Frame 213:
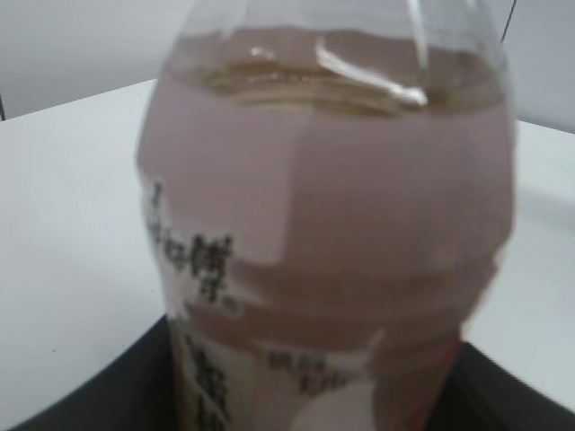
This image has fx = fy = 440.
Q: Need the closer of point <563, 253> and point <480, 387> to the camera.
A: point <480, 387>
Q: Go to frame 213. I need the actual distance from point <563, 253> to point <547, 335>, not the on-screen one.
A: about 10 centimetres
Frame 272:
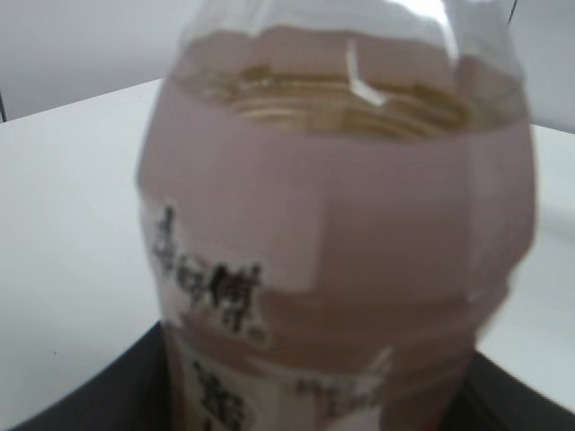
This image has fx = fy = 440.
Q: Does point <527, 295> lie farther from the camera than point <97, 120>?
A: no
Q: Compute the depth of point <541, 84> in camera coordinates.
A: about 54 centimetres
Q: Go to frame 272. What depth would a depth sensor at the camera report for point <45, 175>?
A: about 37 centimetres
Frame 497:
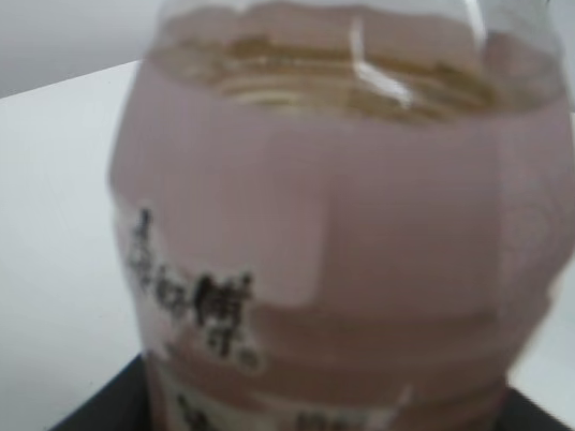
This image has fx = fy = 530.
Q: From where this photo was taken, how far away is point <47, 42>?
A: about 61 centimetres
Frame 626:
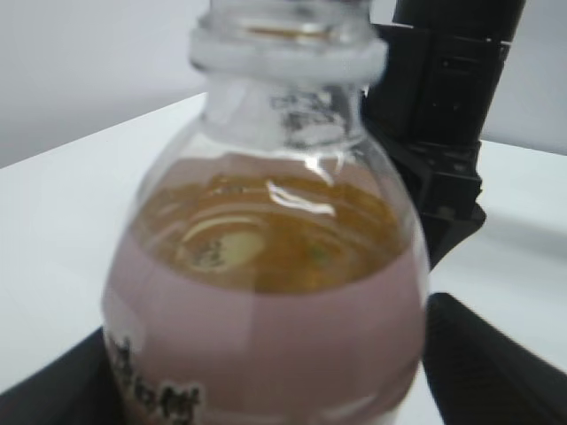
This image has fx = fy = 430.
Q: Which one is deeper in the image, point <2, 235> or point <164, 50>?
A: point <164, 50>
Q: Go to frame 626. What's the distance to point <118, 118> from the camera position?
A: about 70 centimetres
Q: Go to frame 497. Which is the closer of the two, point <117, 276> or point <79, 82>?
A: point <117, 276>
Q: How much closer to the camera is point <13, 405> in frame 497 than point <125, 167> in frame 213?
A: 17 centimetres
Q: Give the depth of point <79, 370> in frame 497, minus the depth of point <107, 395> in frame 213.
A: 16 centimetres
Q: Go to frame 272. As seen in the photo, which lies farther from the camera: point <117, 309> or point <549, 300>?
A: point <549, 300>
